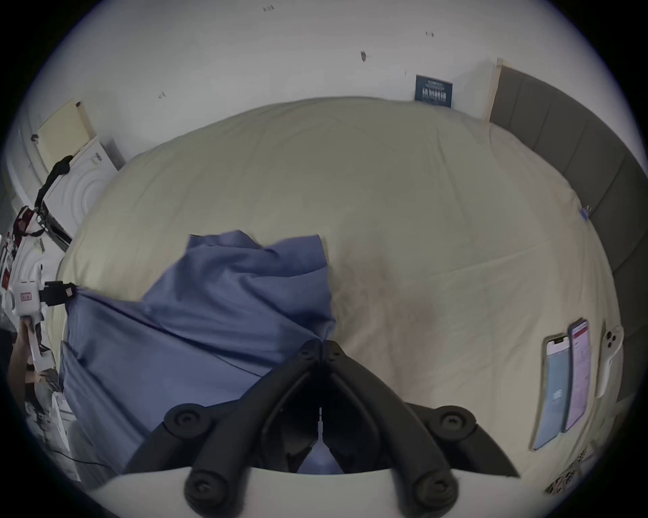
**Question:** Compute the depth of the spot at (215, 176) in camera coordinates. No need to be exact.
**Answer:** 29cm.

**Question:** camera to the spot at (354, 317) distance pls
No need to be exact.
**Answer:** 15cm.

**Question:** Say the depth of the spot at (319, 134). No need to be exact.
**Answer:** 33cm.

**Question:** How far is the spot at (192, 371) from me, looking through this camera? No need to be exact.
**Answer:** 13cm.

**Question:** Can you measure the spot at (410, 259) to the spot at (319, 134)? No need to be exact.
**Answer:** 31cm.

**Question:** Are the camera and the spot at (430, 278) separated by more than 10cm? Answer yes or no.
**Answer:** Yes.

